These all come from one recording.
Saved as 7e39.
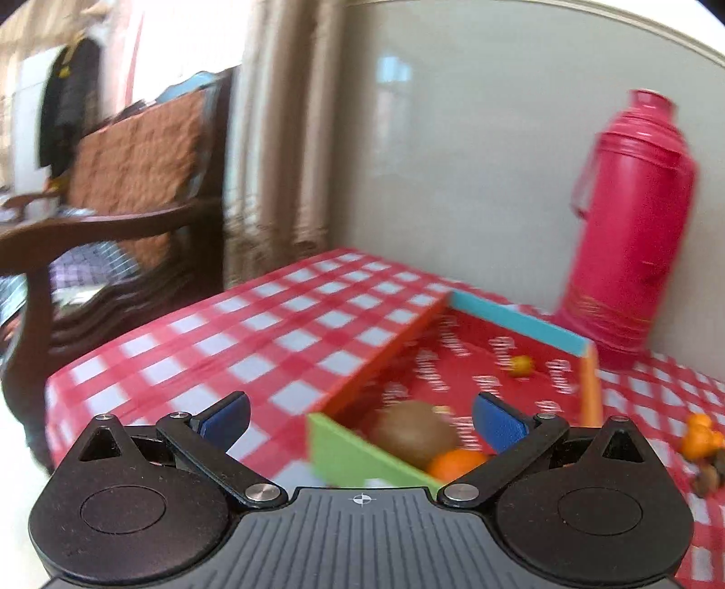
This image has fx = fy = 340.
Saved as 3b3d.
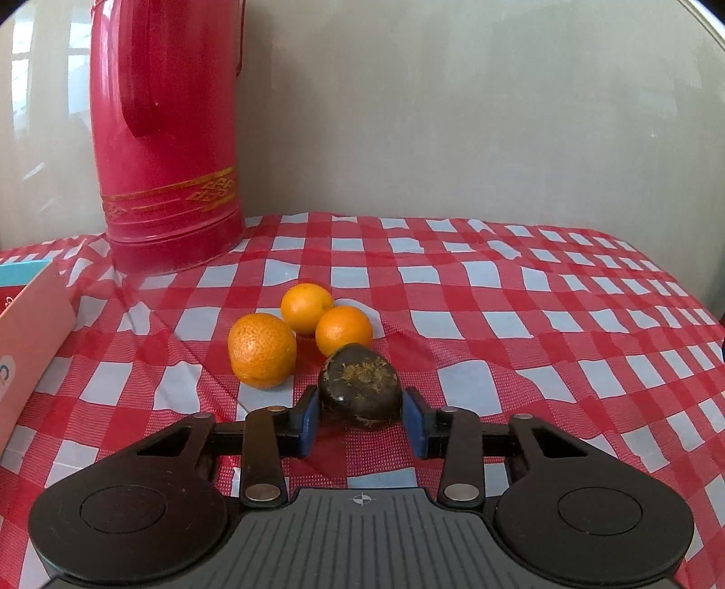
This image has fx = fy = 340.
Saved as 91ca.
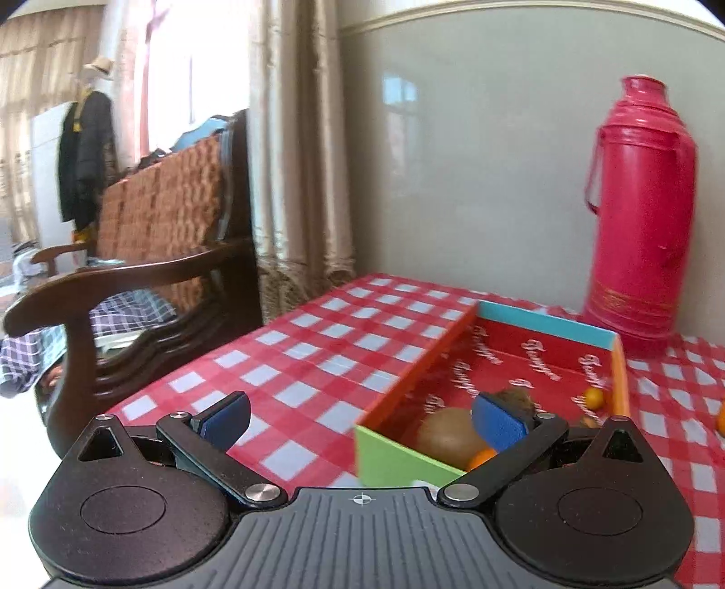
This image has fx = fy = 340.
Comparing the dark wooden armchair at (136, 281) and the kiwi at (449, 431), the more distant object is the dark wooden armchair.
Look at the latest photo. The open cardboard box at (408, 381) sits 24.3 cm from the camera.
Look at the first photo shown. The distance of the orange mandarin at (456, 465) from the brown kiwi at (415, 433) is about 3.8 cm.
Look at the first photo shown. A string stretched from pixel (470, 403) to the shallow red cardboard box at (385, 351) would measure 9.6 cm.
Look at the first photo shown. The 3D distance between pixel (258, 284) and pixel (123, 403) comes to 25.6 cm.
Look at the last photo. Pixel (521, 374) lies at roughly 31.7 cm from the camera.
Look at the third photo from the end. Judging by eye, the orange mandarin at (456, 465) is 15.7 cm from the camera.
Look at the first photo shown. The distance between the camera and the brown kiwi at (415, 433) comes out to 19.0 cm.
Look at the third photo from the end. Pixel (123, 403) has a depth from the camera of 21.8 cm.
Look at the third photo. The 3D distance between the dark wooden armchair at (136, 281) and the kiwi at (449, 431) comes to 57.0 cm.
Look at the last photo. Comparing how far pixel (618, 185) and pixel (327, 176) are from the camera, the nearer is pixel (618, 185).
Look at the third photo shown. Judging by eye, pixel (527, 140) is 44.3 cm from the camera.
